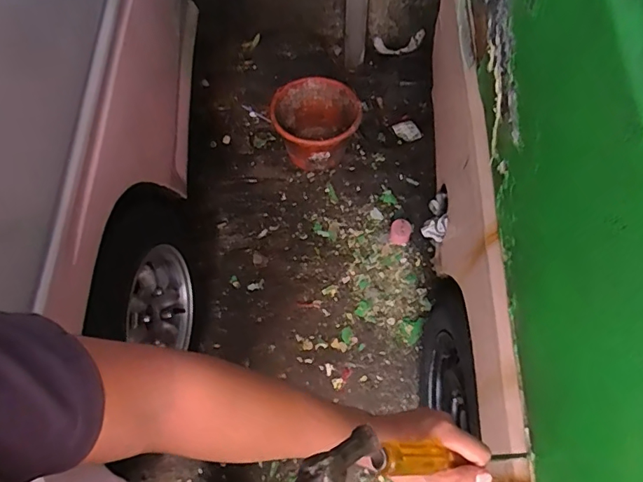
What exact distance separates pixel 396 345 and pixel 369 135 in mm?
712

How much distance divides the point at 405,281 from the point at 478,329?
0.717m

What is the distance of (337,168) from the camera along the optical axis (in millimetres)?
1578

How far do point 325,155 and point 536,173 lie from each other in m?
1.032

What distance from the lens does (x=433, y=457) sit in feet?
1.396

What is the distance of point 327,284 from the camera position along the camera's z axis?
55.27 inches

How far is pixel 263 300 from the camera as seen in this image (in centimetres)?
138.9

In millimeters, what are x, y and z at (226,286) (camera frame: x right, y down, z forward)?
(-277, 134, 1416)

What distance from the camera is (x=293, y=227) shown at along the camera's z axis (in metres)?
1.488

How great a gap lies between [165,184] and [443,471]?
823mm

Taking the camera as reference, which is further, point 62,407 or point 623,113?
point 623,113

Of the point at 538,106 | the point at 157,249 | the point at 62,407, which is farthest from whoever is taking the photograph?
the point at 157,249

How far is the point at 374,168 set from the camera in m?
1.591

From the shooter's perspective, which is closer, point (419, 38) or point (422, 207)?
point (422, 207)

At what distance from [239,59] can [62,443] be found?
63.78 inches

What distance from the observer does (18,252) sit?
0.657 metres

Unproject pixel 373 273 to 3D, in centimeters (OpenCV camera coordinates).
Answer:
(15.3, 9.5, 142.1)

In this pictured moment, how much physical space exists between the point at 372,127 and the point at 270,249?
1.930 feet

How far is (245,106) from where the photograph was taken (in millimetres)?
1666

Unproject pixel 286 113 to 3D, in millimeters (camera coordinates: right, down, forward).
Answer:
(-112, -403, 1530)

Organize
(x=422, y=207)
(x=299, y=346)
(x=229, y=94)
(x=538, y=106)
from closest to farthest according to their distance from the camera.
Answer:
(x=538, y=106)
(x=299, y=346)
(x=422, y=207)
(x=229, y=94)

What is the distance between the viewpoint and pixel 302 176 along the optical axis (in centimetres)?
155.1
